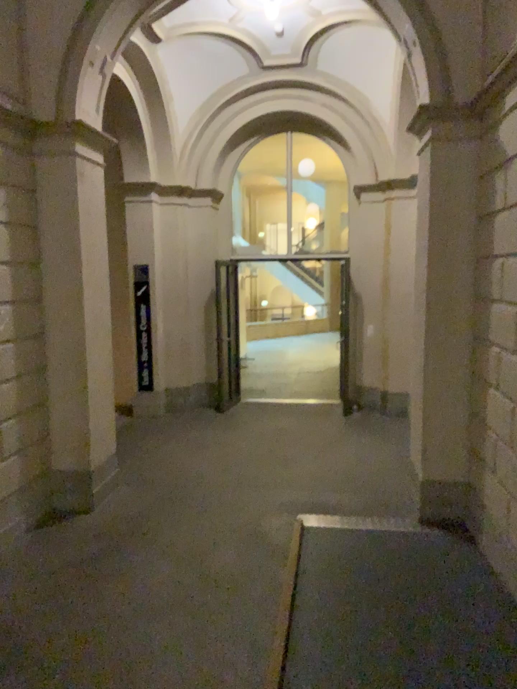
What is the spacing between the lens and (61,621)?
10.7 feet

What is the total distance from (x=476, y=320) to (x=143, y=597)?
288cm

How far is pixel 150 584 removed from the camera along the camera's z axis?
362cm

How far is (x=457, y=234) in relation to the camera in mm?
4156

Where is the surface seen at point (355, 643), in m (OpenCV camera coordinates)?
(0.46, 1.43, 2.76)

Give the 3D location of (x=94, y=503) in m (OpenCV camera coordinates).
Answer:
(-1.38, 1.34, 4.83)

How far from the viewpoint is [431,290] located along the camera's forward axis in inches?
170

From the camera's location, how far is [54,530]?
4359 mm

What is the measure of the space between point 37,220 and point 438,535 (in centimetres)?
378

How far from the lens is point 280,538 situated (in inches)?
167

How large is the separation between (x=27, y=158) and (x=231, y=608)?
3.44m

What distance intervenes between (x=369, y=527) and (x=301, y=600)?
135 centimetres

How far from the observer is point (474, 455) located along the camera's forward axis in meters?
4.15

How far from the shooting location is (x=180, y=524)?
4477 millimetres

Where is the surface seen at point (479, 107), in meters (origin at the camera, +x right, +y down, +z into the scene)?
(1.46, -1.56, 3.84)

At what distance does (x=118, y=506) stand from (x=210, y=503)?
29.8 inches

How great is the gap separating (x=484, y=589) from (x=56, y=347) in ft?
11.3

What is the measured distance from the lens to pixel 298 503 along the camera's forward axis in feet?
16.1
